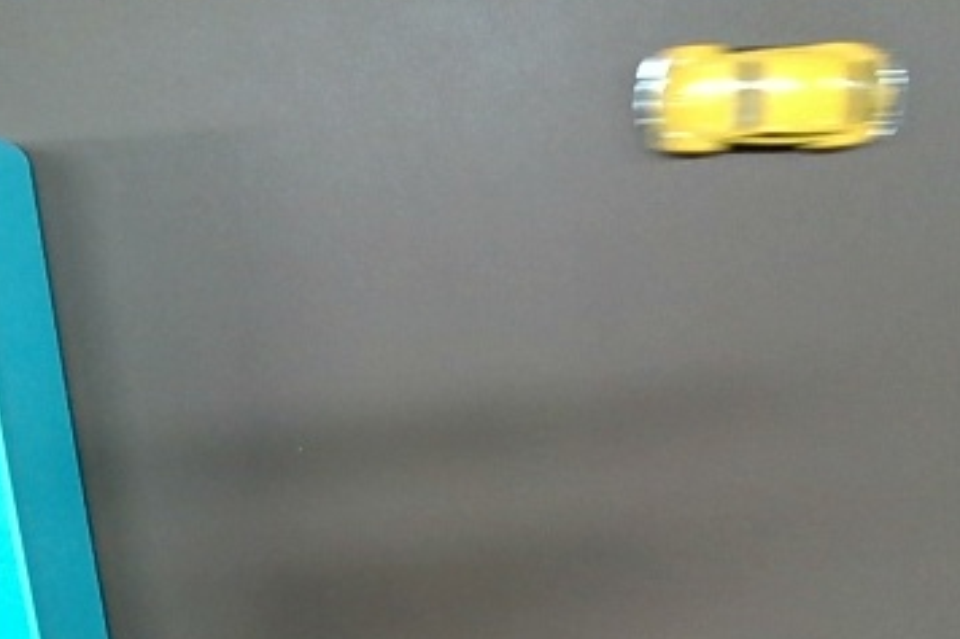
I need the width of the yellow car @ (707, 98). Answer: 0.043 meters
